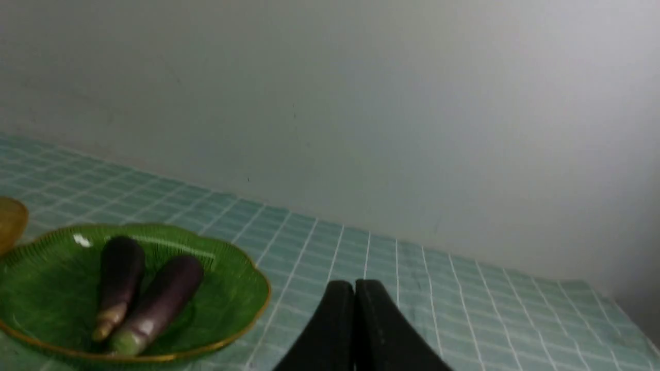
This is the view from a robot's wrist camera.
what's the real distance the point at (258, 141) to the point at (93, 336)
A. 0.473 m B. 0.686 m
A
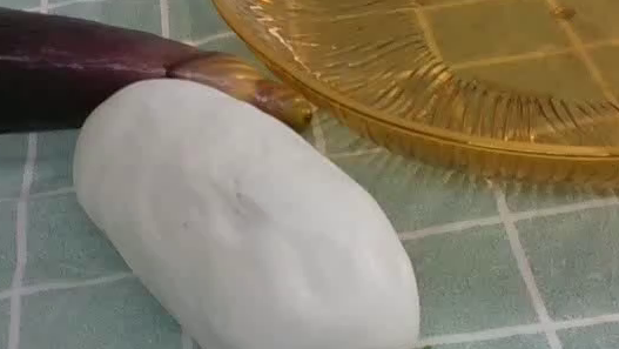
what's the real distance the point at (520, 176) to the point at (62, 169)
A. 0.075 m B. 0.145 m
B
